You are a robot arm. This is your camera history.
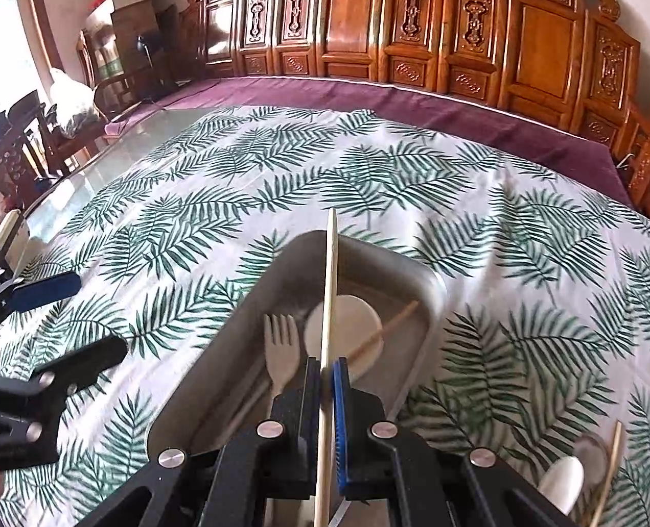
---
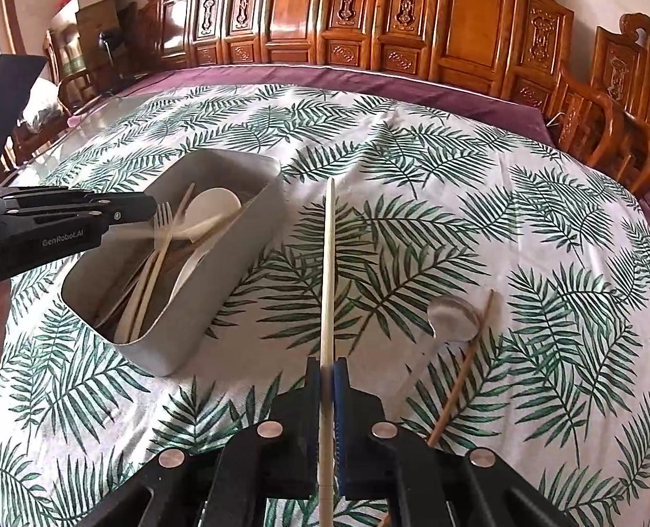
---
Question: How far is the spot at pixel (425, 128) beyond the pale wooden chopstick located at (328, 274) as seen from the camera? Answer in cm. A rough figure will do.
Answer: 28 cm

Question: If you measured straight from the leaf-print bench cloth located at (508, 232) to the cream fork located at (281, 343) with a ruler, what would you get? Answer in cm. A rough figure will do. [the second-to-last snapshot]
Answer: 26 cm

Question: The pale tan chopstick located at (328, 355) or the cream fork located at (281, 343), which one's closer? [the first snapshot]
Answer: the pale tan chopstick

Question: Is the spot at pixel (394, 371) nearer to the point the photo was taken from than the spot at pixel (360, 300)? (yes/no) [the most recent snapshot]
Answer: yes

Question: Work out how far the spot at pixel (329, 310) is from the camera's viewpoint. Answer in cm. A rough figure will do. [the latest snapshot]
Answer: 14 cm

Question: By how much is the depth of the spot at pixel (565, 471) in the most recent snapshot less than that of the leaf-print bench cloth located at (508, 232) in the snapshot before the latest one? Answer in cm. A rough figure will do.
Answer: 17 cm

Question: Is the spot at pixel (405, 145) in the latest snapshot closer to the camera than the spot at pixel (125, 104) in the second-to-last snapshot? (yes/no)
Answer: yes

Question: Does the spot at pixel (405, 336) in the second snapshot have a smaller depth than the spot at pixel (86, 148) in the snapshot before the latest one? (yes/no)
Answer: yes

